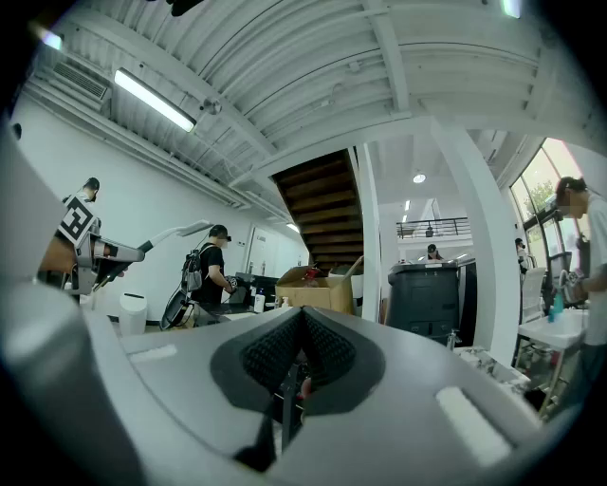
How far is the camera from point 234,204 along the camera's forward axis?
286.5cm

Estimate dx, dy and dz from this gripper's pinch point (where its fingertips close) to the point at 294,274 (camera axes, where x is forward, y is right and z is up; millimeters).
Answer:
(1170, -78, -267)

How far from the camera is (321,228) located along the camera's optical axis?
8.731 feet

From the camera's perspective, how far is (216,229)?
1507 mm

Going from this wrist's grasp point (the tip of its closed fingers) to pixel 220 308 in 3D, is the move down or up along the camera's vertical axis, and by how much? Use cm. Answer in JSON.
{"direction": "down", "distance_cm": 48.9}

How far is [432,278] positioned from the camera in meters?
0.831

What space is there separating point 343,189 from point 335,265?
1.612 meters

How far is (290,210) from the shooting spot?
2580mm

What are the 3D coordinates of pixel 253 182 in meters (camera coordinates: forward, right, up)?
(2.526, -0.947, 1.073)

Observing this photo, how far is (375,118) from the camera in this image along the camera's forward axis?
108.9 cm

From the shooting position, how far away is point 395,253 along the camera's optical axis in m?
1.919

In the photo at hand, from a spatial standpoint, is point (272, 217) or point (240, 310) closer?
point (240, 310)

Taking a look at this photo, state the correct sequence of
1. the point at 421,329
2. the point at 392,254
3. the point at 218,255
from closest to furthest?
the point at 421,329 < the point at 218,255 < the point at 392,254

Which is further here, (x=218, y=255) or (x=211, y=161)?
(x=211, y=161)

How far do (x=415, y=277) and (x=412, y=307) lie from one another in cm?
22.0

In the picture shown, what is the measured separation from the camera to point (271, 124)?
4.874 feet

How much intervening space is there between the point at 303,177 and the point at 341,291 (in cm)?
176.0

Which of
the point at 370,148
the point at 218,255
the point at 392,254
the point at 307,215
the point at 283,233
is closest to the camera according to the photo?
the point at 218,255

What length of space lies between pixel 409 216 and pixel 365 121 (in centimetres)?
606.3

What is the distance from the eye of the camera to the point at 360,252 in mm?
2615

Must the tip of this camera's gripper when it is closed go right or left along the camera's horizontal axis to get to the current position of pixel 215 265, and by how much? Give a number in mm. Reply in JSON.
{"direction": "left", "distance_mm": 850}

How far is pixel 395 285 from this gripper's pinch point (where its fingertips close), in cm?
121.8

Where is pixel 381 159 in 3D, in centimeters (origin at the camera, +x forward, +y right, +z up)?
(335.4, 213.2, 217.9)

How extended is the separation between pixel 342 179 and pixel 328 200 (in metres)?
0.409

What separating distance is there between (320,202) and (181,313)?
2.267m

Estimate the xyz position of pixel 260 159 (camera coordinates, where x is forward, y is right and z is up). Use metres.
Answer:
(2.064, -0.692, 1.267)

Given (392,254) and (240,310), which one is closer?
(240,310)
